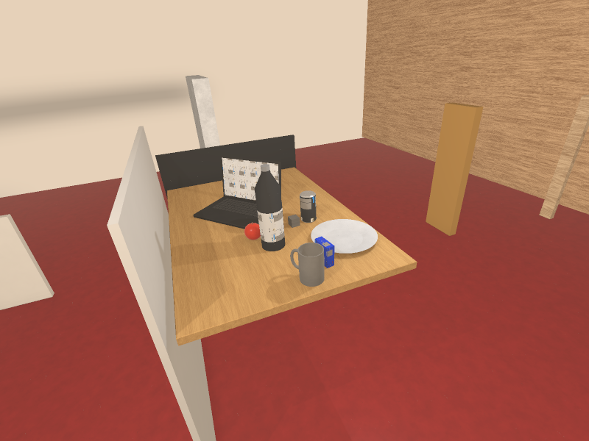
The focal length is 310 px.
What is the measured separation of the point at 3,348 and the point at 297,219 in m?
2.21

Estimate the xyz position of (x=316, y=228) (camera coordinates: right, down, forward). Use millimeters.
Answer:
(88, 33, 1212)

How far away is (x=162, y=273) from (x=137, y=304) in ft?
5.03

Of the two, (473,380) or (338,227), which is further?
(473,380)

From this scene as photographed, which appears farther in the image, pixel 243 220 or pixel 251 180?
pixel 251 180

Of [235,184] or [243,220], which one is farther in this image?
[235,184]

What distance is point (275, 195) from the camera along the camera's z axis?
102.9 centimetres

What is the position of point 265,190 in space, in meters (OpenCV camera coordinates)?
(-0.095, -0.098, 1.012)

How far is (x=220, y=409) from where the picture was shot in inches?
61.94

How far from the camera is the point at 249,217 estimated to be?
1.35 m

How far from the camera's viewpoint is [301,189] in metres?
1.62

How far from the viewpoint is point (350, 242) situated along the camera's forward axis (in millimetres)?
1134

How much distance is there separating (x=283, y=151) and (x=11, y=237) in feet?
6.57

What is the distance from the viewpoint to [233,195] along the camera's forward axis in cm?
153.8

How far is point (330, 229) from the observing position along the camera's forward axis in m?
1.22

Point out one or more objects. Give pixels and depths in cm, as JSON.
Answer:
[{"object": "can", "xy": [308, 206], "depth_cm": 125.6}, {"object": "plate", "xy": [346, 235], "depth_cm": 118.1}, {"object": "box", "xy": [327, 251], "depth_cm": 98.5}, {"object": "mug", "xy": [310, 264], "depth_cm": 90.2}]

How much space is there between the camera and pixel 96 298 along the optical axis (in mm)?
2385

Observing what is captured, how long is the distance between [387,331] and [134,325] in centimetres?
169.6
